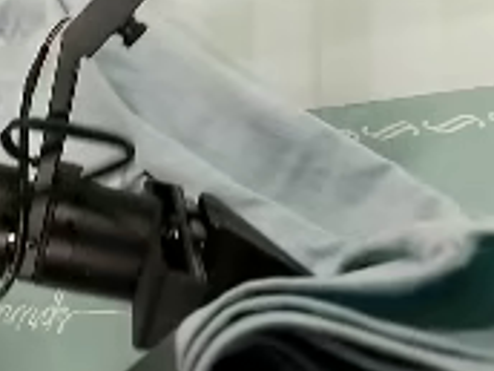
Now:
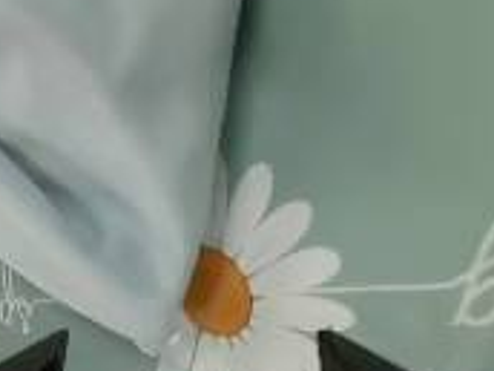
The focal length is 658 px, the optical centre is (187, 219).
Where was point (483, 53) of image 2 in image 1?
[371, 196]
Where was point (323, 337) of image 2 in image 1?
on the gripper
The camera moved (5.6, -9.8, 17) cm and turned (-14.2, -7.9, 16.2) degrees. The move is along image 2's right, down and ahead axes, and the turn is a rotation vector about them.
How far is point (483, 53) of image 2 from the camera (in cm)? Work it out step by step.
Same point in image 1: (371, 196)
Lens distortion: small
With the camera's turn undone = (371, 196) rotated by (14.2, 7.9, -16.2) degrees = (445, -46)
Disparity in y = -46 − 53 = -99 px
Pixels from centre = -46 − 219 = -265 px
Depth = (focal length × move down − pixels from centre × move ahead) ÷ disparity = (658 × (-9.8) − (-265) × 17) ÷ (-99) = (-6448.4 − (-4505)) ÷ (-99) = -1943.4 ÷ (-99) = 19.6 cm
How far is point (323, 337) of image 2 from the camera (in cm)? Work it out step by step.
Same point in image 1: it moves with the camera, so can't triangulate
Estimated depth ≈ 19.2 cm
